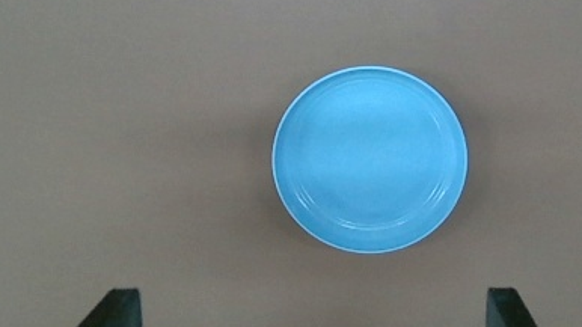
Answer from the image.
Input: For the round mid-blue shallow plate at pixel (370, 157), what's the left/right correction for the gripper (millimeters)? Tell me briefly.
Output: About 27 mm to the right, I think.
Input: how far in front of the tool tip is the round mid-blue shallow plate, along the approach
Give it in millimeters. Tell me briefly.
Output: 444 mm forward.
